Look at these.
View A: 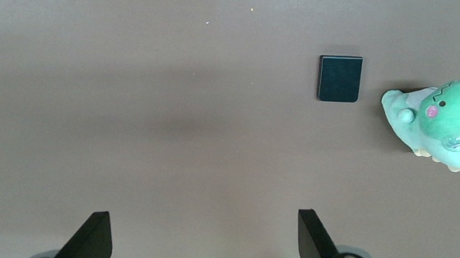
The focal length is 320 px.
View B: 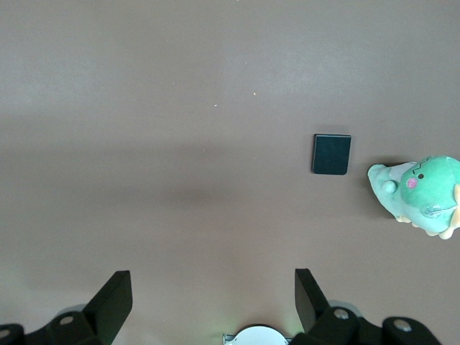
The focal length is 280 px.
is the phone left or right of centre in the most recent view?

right

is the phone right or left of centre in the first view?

right

